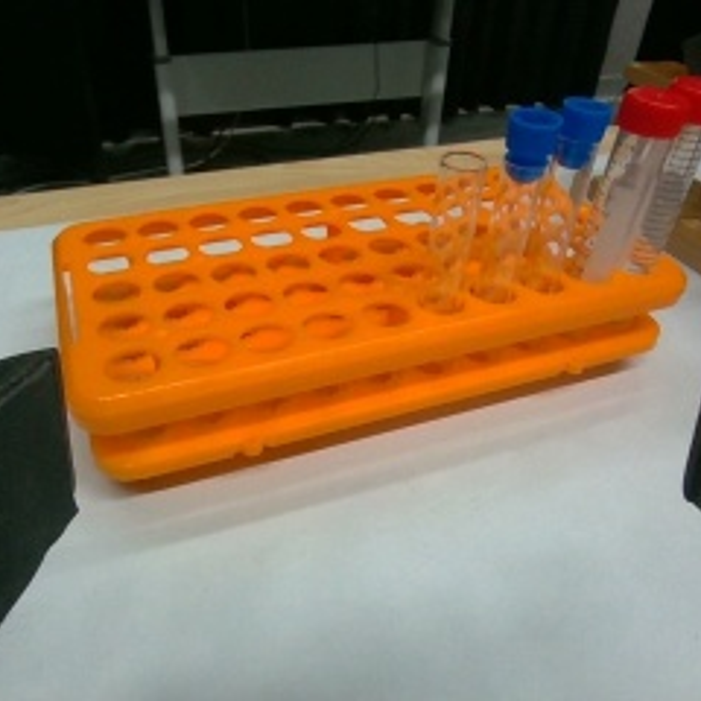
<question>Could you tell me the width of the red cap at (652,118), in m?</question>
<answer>About 0.020 metres.</answer>
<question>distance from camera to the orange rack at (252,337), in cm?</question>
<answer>About 22.1 centimetres.</answer>
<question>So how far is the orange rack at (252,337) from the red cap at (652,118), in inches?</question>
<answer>About 5.9 inches.</answer>
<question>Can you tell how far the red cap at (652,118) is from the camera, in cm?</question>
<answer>About 20.4 centimetres.</answer>
